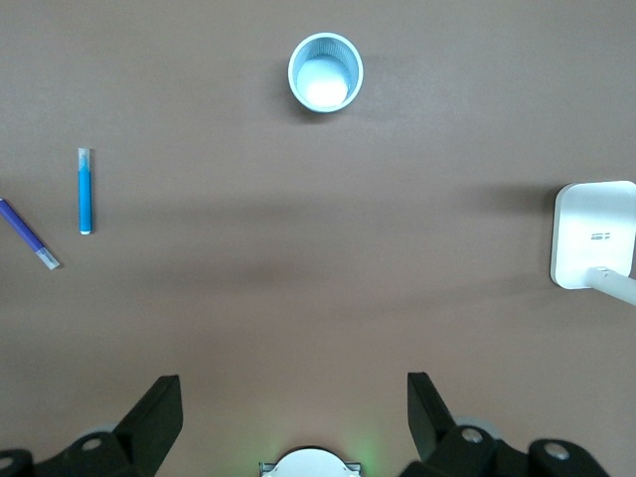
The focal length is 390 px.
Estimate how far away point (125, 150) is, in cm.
57.2
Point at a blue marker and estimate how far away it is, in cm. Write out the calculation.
Pixel: (85, 191)
Opposite edges: (85, 148), (85, 234)
Size in the image = 234 − 148 = 86 px
Real size ≈ 12.9 cm
Depth = focal length × real size ÷ size in the image = 390 × 12.9 ÷ 86 = 58.5 cm
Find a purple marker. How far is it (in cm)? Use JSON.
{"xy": [29, 233], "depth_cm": 59.6}
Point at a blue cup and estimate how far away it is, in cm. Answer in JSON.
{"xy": [324, 72], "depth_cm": 54.5}
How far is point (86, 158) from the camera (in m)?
0.570
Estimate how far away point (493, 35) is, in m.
0.535
